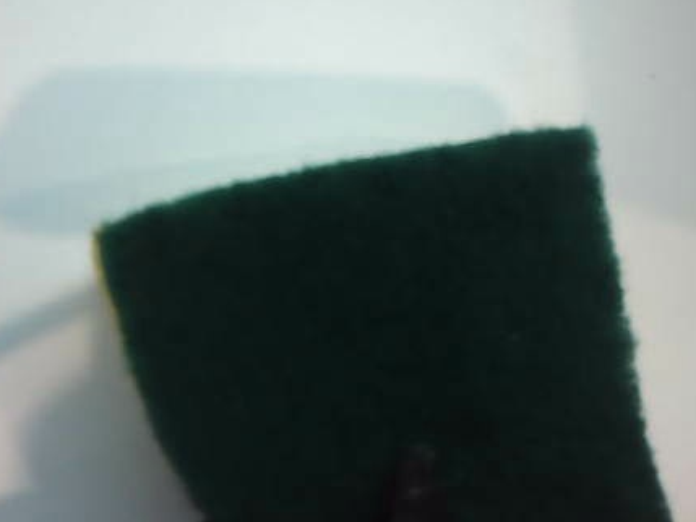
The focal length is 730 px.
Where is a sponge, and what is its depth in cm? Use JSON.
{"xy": [336, 316], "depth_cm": 9.0}
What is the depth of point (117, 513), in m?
0.101
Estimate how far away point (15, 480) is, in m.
0.097
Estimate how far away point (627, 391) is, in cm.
10.5
